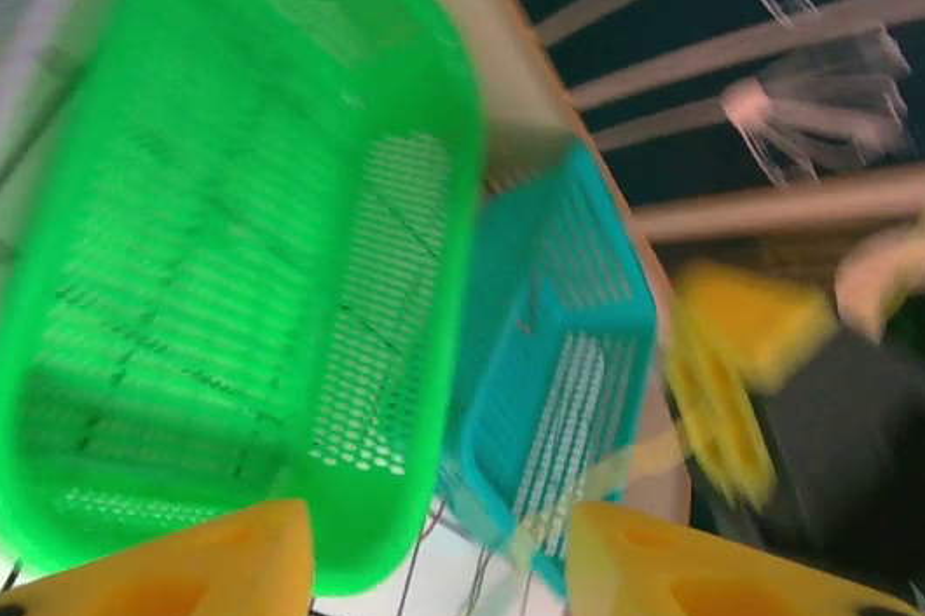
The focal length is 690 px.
The green basket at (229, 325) lies roughly 352 millimetres from the fingertips.
